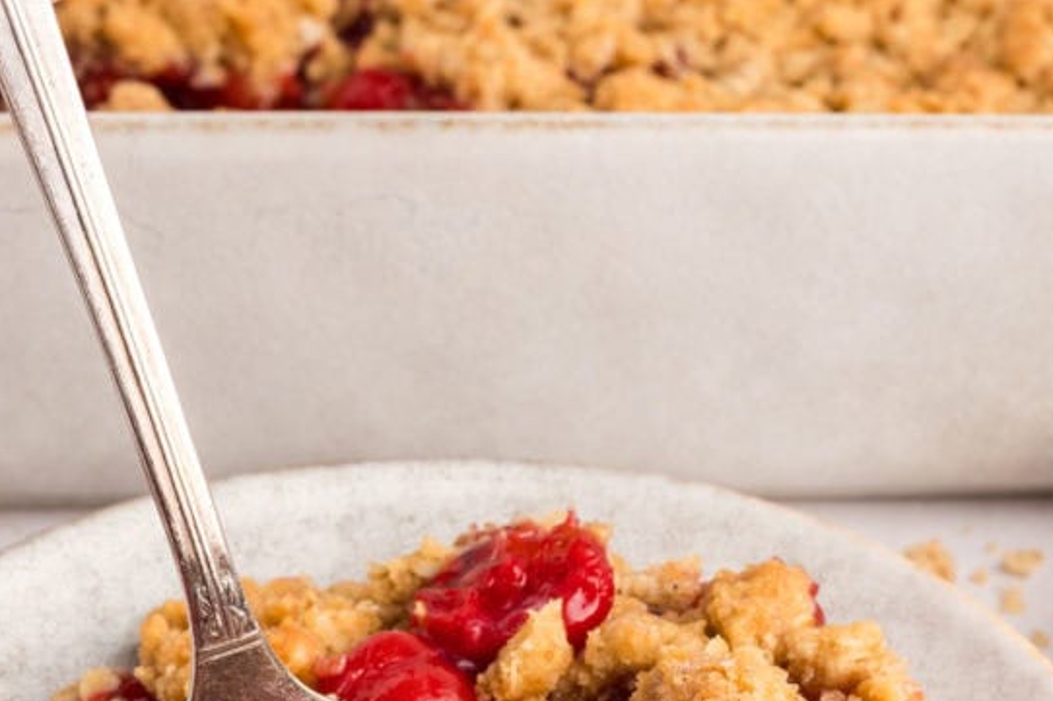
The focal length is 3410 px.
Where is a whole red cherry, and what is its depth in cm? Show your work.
Position in the image: (515, 587)
Edge pixels: (414, 620), (607, 556)
Apparent size = sqrt((607 - 414)^2 + (620 - 556)^2) = 203 px
Actual size: about 2.3 cm
Depth = focal length * actual size / apparent size = 3410 * 2.3 / 203 = 38.6 cm
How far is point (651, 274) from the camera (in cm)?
47.4
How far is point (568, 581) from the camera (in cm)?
38.5
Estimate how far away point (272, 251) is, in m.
0.47
